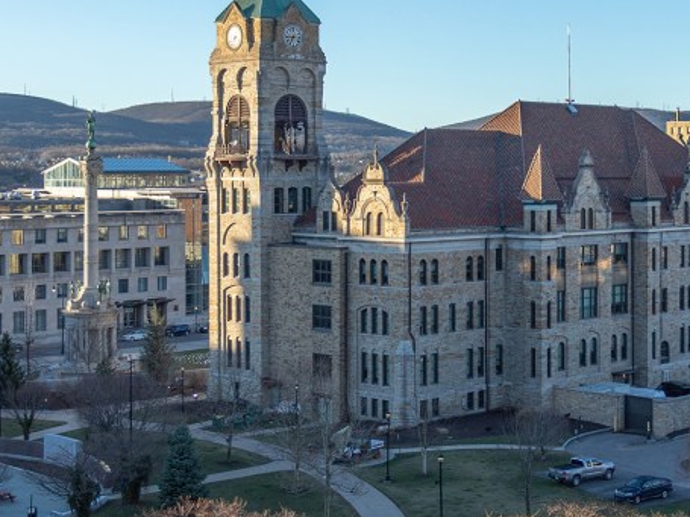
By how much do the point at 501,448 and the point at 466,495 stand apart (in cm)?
1065

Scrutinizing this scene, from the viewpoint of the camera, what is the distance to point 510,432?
246ft

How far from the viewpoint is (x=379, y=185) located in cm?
7706

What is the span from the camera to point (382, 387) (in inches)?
3032

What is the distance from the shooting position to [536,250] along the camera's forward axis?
259 ft

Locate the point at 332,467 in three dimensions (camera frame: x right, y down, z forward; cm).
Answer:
(-59, 1028, 6690)

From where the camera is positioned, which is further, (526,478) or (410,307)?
(410,307)

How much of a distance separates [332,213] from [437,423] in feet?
45.0

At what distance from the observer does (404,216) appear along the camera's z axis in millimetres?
75512

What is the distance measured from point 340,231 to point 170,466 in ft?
86.7

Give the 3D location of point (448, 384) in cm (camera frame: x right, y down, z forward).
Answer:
(592, 722, 7808)

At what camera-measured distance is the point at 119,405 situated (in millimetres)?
70217

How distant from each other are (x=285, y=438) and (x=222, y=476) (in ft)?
17.3

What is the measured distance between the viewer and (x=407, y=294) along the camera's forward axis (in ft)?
249

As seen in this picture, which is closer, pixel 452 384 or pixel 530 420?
pixel 530 420

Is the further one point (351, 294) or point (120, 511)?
point (351, 294)

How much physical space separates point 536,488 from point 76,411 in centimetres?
2759

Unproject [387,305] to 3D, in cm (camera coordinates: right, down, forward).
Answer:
(239, 265, 7673)

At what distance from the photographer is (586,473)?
64.3 meters

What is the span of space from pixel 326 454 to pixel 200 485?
550cm

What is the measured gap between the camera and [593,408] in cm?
7814
